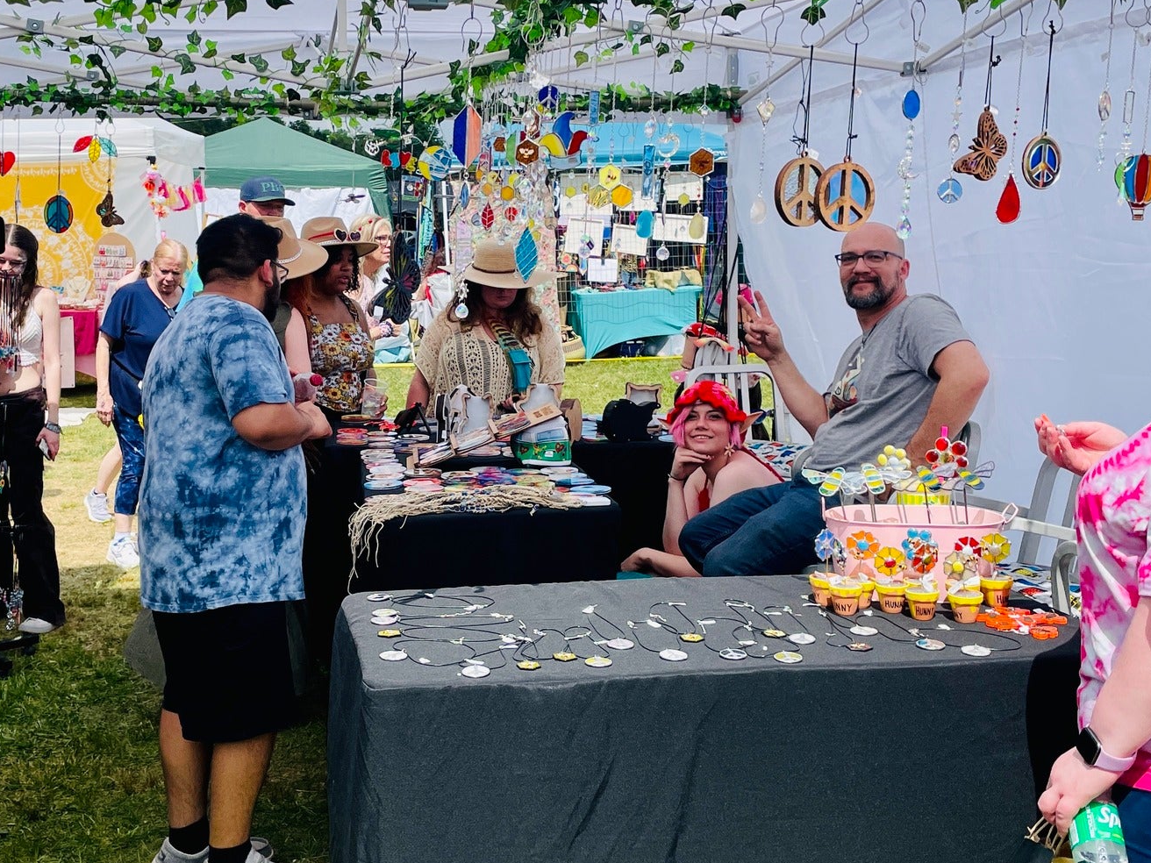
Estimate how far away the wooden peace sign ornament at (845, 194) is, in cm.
525.4
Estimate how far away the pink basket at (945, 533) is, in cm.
248.2
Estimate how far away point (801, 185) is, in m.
5.379
